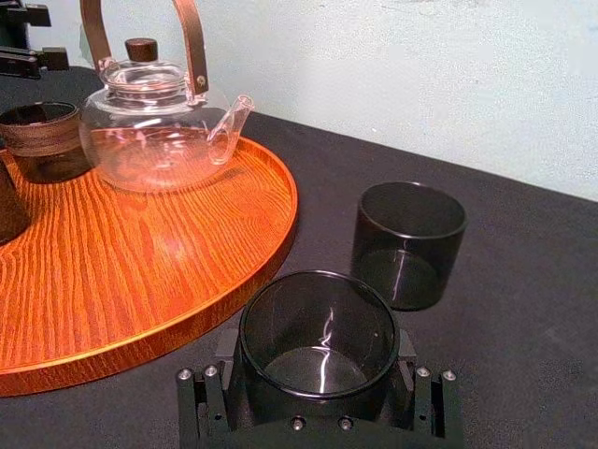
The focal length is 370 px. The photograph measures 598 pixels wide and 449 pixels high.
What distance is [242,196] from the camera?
1.118 ft

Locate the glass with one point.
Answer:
(319, 323)

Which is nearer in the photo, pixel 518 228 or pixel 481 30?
pixel 518 228

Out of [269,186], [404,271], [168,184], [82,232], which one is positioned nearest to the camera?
[404,271]

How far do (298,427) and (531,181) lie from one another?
381 millimetres

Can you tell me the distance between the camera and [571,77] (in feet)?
1.073

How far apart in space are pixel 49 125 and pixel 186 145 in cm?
12.8

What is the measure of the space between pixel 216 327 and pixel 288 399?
0.297 ft

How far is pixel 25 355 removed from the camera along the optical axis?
0.199m

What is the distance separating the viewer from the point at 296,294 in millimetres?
184

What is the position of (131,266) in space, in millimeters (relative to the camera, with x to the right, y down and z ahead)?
(-121, 26, 261)

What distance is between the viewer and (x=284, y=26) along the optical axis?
46.4 centimetres

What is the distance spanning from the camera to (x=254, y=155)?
0.408 m

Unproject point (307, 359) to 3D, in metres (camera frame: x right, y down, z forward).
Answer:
(0.003, 0.067, 0.190)

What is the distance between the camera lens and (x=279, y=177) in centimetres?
37.0

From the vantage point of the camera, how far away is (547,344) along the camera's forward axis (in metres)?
0.213

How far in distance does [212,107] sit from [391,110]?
0.220m
